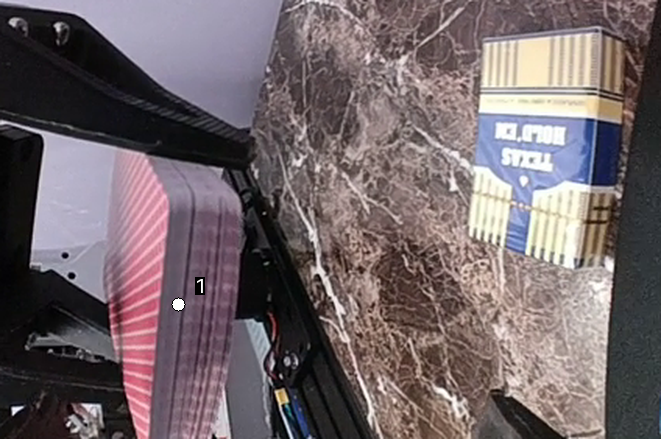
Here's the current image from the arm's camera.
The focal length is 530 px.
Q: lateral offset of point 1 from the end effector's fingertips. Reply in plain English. Probably 0.018 m left.
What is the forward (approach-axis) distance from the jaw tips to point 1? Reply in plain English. Roughly 0.013 m.
